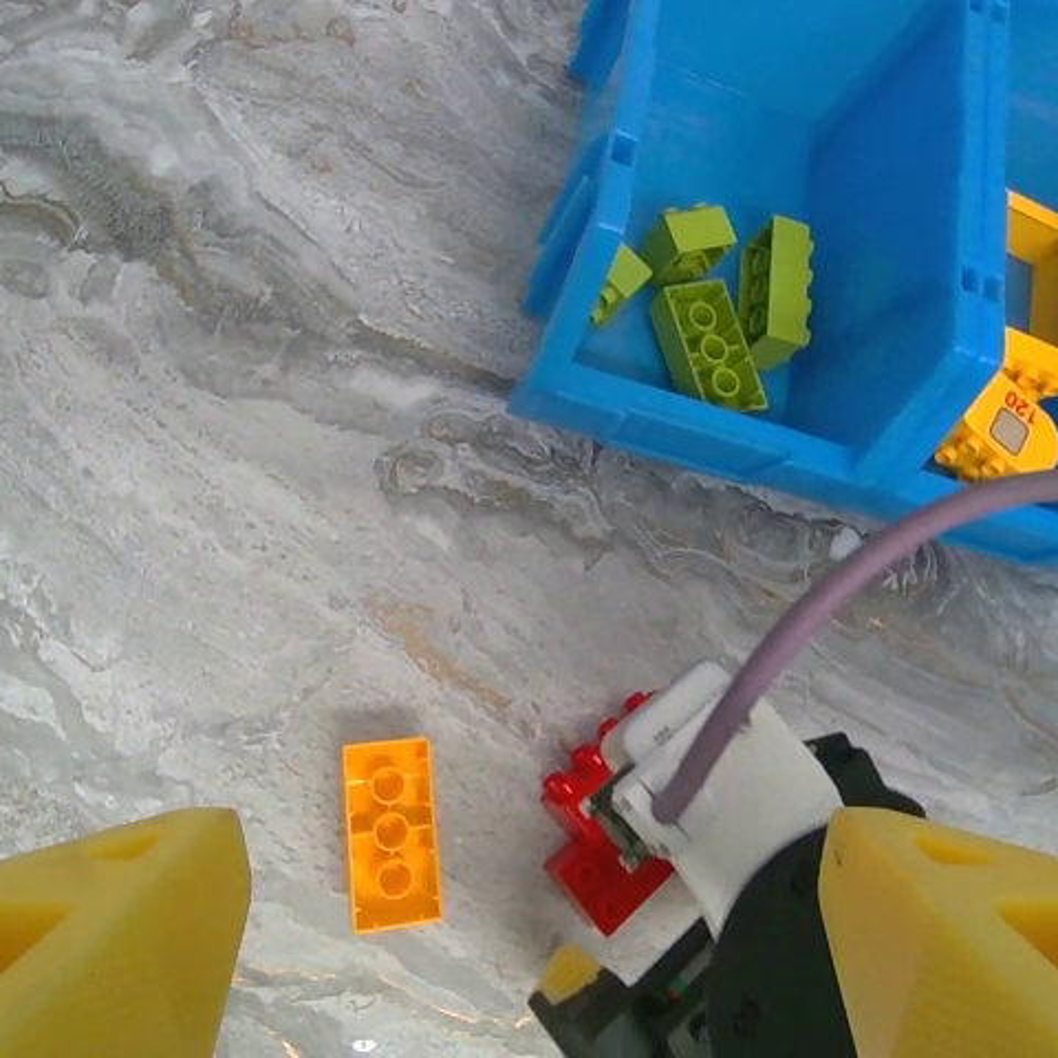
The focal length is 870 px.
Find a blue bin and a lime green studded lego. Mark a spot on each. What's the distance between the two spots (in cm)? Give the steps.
Blue bin: pixel (880, 122), depth ≈ 39.7 cm
Lime green studded lego: pixel (695, 314), depth ≈ 39.4 cm
Gap in the image plane ≈ 12.5 cm
Depth gap = 39.7 - 39.4 = 0.3 cm
Straight-line distance = sqrt(gap in the image plane^2 + depth gap^2) = sqrt(12.5^2 + 0.3^2) = 12.5 cm
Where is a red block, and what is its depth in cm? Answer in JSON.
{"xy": [587, 869], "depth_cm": 32.3}
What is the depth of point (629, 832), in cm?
29.9
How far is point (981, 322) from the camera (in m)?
0.316
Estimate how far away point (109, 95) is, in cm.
36.1
